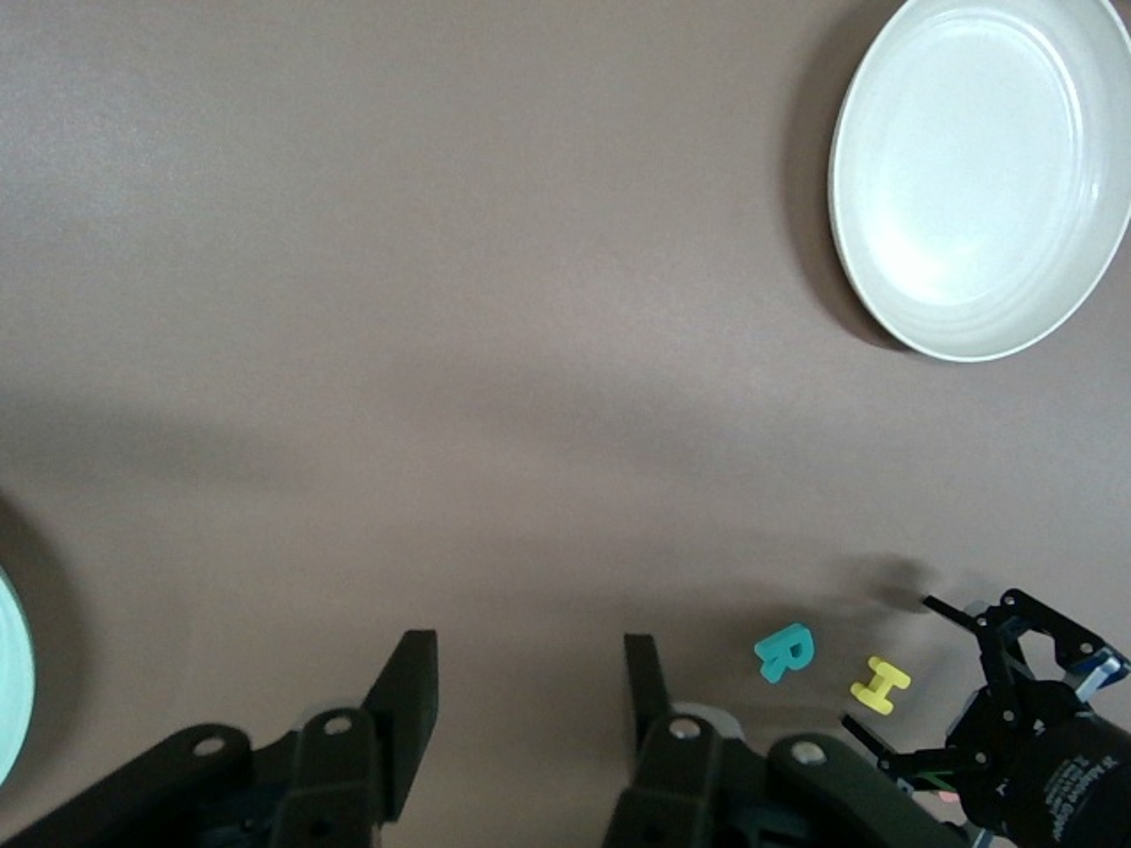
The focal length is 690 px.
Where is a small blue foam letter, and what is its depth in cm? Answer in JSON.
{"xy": [790, 649], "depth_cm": 41.2}
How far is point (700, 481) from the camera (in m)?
0.372
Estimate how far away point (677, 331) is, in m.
0.351
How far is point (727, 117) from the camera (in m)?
0.336
